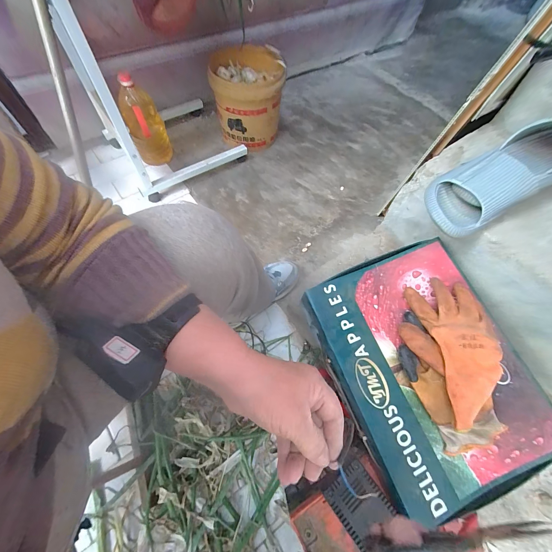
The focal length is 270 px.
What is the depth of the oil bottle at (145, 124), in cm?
90.7
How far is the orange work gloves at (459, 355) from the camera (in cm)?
41.2
